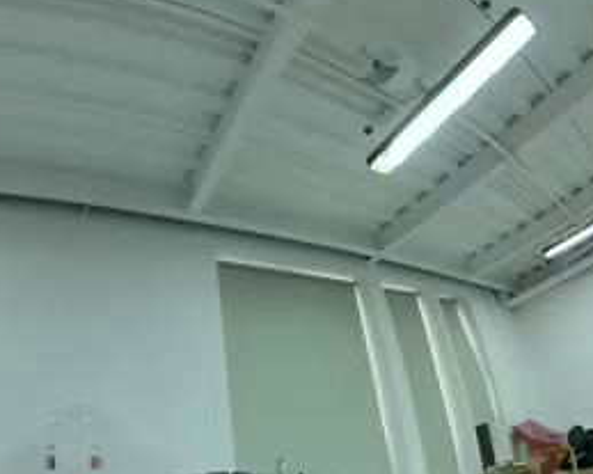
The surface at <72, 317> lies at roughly 1.64 m from the camera.
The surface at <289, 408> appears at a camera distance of 2.14 m.
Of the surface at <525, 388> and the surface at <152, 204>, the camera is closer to the surface at <152, 204>.
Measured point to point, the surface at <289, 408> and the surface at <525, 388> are 3.67 m apart.
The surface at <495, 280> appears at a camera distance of 4.56 m.
